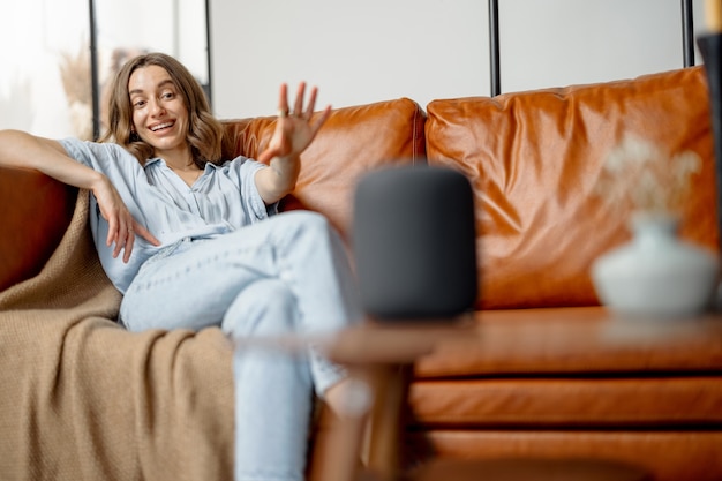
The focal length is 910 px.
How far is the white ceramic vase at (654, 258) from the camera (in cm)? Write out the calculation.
Endpoints: (592, 265), (718, 265)
Actual span ≈ 11.9 cm
Span in pixels = 718 - 592 = 126 px
Depth = focal length * actual span / span in pixels = 910 * 11.9 / 126 = 85.9 cm
